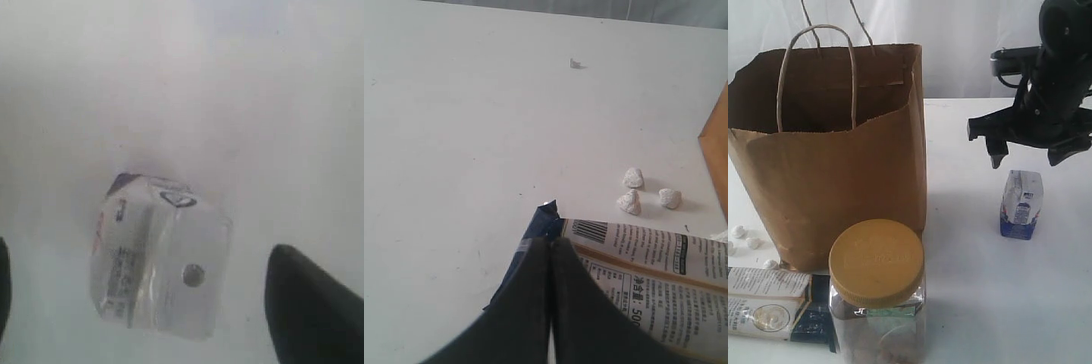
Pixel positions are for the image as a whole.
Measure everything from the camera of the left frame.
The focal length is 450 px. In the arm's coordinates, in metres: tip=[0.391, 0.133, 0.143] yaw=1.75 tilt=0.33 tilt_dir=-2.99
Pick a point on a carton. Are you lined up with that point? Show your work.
Carton: pixel (160, 256)
Going straight down, the gripper lands at: (137, 256)
Gap right in the picture ~ 0.007 m
Gap up in the picture ~ 0.000 m
Picture right, in the arm's axes = (cos(yaw), sin(yaw)) = (cos(1.75), sin(1.75)) = (-0.178, 0.984)
Picture up, in the arm's axes = (-sin(yaw), cos(yaw)) = (-0.984, -0.178)
Move = gap right * picture right + gap up * picture up = 0.007 * (-0.178, 0.984) + 0.000 * (-0.984, -0.178) = (-0.001, 0.007) m
Target = tip + move = (0.391, 0.133) + (-0.001, 0.007) = (0.390, 0.140) m
Distance to move = sqrt((-0.001)**2 + 0.007**2) = 0.007 m
Lined up (within 0.02 m)? 0.007 < 0.02, so yes
